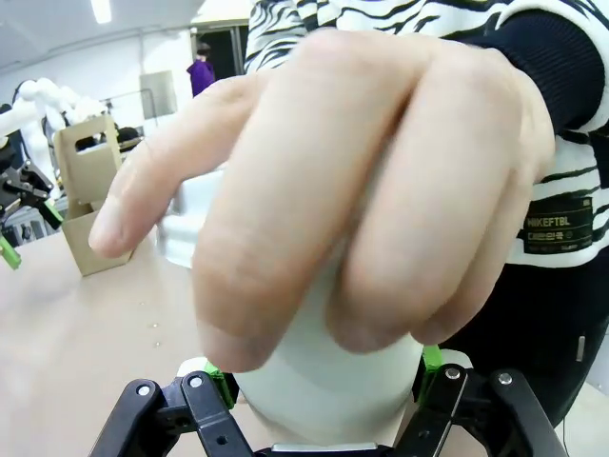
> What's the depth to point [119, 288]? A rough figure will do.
Approx. 0.41 m.
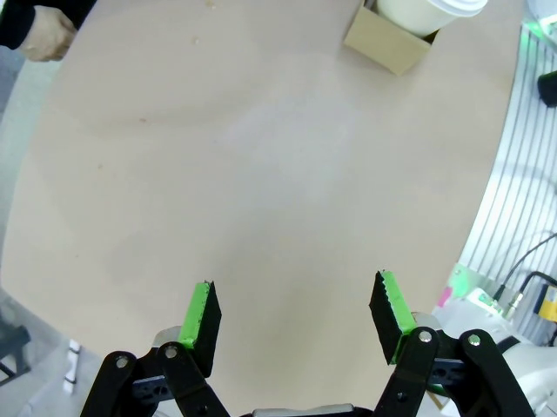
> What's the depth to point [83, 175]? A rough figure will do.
Approx. 0.35 m.
